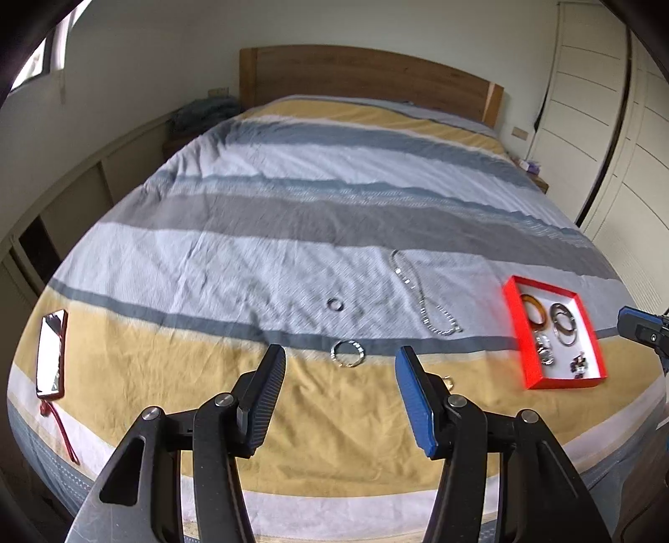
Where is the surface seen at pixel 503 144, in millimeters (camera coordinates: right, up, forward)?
(1354, 1156, 1577)

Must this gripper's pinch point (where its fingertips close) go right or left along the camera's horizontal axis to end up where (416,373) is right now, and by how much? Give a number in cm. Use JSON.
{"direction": "right", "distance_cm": 3.0}

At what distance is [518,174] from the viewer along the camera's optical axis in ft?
3.317

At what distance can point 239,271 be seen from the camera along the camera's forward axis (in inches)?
14.55

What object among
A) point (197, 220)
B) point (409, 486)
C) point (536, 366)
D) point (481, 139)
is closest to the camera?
point (409, 486)

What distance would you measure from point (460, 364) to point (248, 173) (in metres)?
0.655

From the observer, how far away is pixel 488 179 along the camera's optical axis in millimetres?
818

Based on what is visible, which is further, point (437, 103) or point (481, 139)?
point (437, 103)

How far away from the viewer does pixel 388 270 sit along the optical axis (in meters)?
0.402

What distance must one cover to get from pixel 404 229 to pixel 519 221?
42.5cm

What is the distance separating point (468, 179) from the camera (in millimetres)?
766

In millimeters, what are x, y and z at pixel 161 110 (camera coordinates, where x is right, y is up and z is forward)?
(-1142, 1119, 1065)

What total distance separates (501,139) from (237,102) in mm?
2039

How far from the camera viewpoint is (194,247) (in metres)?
0.389

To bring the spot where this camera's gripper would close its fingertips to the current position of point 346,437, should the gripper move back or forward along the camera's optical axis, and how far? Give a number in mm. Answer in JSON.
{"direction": "forward", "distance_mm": 102}

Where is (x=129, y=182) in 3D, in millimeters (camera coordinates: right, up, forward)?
(-1202, 587, 1021)

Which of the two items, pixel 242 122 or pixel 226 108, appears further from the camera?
pixel 226 108

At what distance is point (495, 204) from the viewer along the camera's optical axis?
65.7 centimetres

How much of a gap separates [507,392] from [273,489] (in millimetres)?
303

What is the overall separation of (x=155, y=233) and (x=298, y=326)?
1.166 feet

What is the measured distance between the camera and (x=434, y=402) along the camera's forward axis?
0.075 meters

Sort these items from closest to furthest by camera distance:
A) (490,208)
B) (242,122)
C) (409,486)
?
(409,486)
(490,208)
(242,122)

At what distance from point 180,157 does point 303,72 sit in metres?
1.184

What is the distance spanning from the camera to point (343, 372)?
28.7cm

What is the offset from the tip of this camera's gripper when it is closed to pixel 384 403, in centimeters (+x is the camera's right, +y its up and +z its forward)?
(5.0, -9.7, 13.1)

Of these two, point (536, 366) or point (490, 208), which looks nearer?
point (536, 366)

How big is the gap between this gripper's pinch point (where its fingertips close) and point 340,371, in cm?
17.0
